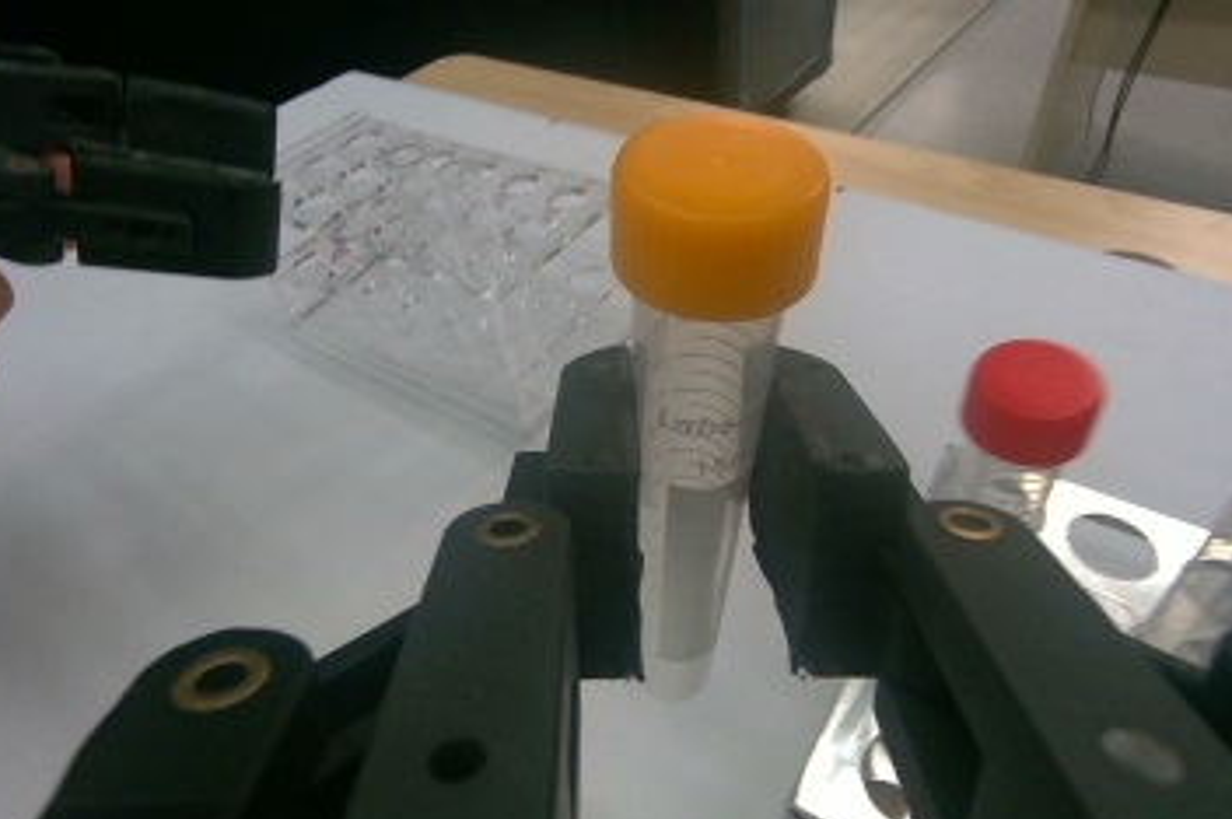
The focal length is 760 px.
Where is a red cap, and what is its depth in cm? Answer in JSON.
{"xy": [1034, 393], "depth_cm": 12.3}
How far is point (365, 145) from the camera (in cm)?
34.4
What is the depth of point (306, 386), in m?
0.34
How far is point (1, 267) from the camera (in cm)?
42.0
